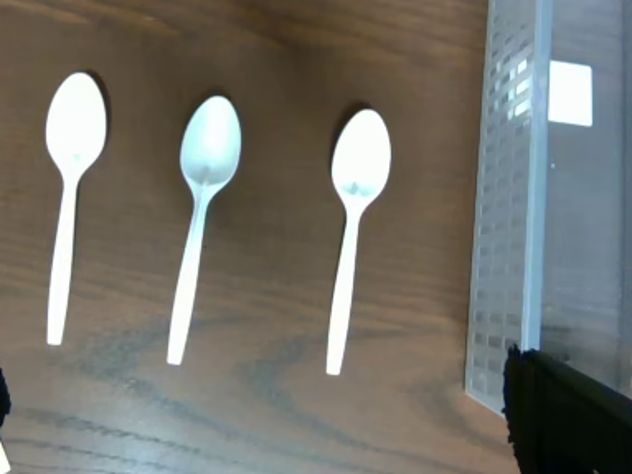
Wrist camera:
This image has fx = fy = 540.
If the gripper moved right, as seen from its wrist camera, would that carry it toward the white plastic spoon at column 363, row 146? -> yes
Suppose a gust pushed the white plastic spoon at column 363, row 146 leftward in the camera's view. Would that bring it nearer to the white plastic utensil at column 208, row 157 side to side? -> yes
